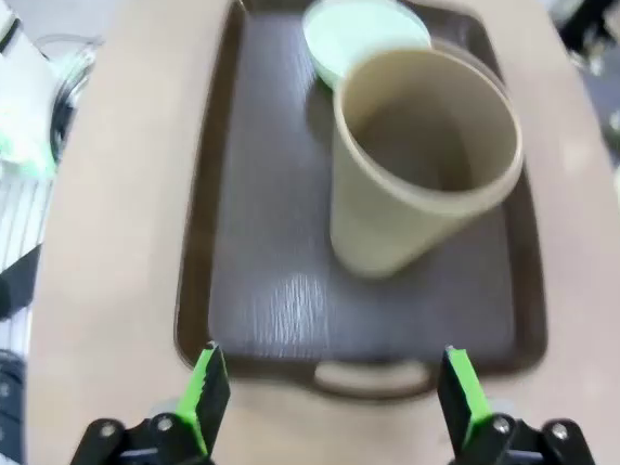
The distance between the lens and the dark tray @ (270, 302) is eleven inches.
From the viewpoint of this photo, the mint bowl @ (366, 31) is fourteen inches away.
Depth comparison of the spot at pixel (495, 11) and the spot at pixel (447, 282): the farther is the spot at pixel (495, 11).
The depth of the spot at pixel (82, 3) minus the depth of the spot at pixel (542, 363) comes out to thirty-seven inches.
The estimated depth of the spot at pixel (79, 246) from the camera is twelve inches.
